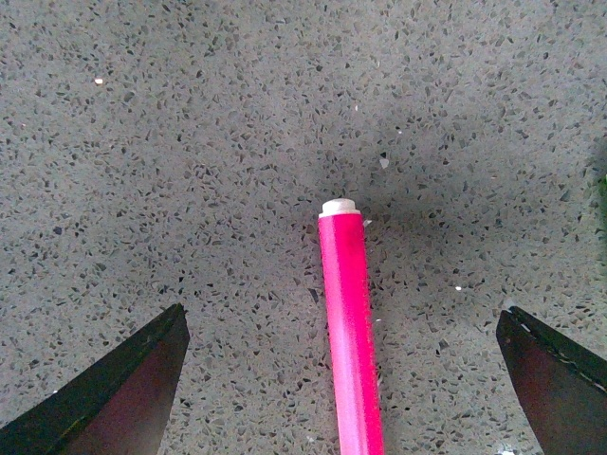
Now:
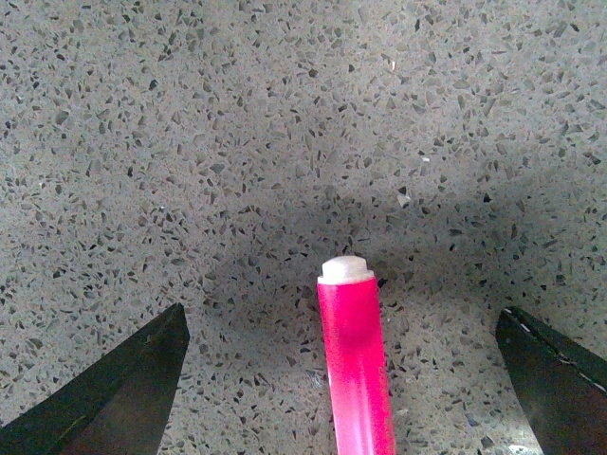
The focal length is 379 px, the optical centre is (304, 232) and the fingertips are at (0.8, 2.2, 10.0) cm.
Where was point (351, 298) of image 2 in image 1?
[342, 225]
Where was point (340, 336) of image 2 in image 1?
[335, 253]
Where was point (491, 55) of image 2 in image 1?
[450, 58]
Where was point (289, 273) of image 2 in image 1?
[297, 214]
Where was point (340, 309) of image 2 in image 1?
[335, 233]
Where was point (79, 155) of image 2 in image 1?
[140, 125]
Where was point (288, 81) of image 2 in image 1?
[301, 73]
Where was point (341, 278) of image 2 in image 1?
[336, 210]
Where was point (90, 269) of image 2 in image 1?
[145, 210]
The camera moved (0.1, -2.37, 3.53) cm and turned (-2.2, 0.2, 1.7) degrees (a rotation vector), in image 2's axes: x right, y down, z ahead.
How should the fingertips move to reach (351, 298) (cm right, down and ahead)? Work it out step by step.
Match in image 1: (342, 225)
Lens distortion: small
Without the rotation = (342, 225) rotated by (2.2, -0.2, -1.7) degrees = (340, 209)
Disparity in y = 209 - 298 = -89 px
Pixels from centre = 209 - 232 = -23 px
Depth = (focal length · move down - pixels from centre · move ahead) / disparity = (379 · (-2.37) - (-23) · 3.53) / (-89) = (-898.23 - (-81.19)) / (-89) = -817.04 / (-89) = 9.2 cm
Right of the camera = (x - centre x) · depth / focal length = (351 - 304) · 9.2 / 379 = 1.1 cm
Down from the camera = (y - centre y) · depth / focal length = (298 - 232) · 9.2 / 379 = 1.6 cm
From the fingertips = (right, down, depth) - fingertips = (1.1, 1.6, 9.2) - (0.8, 2.2, 10.0) = (0.3, -0.6, -0.8) cm
If I closed now, would that point be between the fingertips? yes
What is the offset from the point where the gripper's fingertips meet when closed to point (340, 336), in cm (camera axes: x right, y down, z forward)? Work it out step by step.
Match in image 1: (335, 253)
Lens distortion: small
Without the rotation = (335, 253) rotated by (2.2, -0.2, -1.7) degrees = (334, 238)
Disparity in y = 238 - 336 = -98 px
Pixels from centre = 238 - 232 = 6 px
Depth = (focal length · move down - pixels from centre · move ahead) / disparity = (379 · (-2.37) - 6 · 3.53) / (-98) = (-898.23 - 21.18) / (-98) = -919.41 / (-98) = 9.4 cm
Right of the camera = (x - centre x) · depth / focal length = (340 - 304) · 9.4 / 379 = 0.9 cm
Down from the camera = (y - centre y) · depth / focal length = (336 - 232) · 9.4 / 379 = 2.6 cm
From the fingertips = (right, down, depth) - fingertips = (0.9, 2.6, 9.4) - (0.8, 2.2, 10.0) = (0.1, 0.4, -0.6) cm
If I closed now, would that point be between the fingertips? yes
